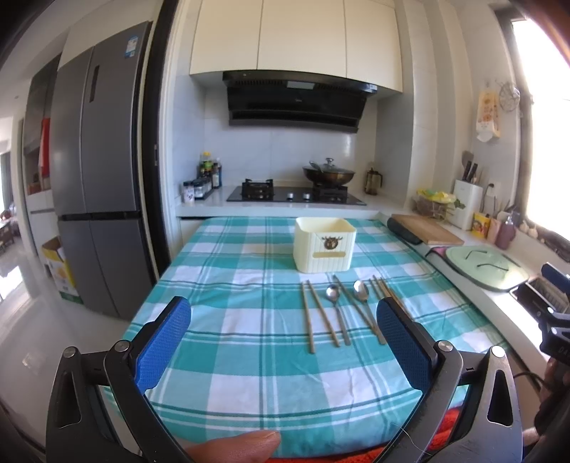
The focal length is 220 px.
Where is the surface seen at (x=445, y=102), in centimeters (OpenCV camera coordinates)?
(93.4, -76.4, 82.5)

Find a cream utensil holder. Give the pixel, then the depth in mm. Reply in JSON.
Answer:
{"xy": [325, 243], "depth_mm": 573}

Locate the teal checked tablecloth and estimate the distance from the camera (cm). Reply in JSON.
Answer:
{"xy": [228, 271], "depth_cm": 59.6}

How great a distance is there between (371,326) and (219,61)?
4.373 ft

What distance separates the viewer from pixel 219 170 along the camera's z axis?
1395mm

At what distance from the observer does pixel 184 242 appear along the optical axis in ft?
3.445

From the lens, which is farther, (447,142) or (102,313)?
(102,313)

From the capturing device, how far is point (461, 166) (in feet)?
2.908

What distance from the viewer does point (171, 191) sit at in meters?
0.916

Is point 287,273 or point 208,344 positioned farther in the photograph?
point 287,273

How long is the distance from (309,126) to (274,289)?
1.187 m

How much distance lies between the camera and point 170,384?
25.7 cm

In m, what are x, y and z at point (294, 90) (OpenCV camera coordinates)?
(0.066, -0.875, 1.116)

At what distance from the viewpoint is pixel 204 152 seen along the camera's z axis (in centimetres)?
131.1

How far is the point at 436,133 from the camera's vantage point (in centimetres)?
97.1

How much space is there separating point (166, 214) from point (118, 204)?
1.000 ft

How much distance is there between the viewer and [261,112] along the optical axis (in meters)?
1.236

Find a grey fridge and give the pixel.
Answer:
(96, 167)

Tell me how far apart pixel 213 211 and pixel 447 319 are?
3.275 ft

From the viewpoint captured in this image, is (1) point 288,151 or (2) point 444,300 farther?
(1) point 288,151
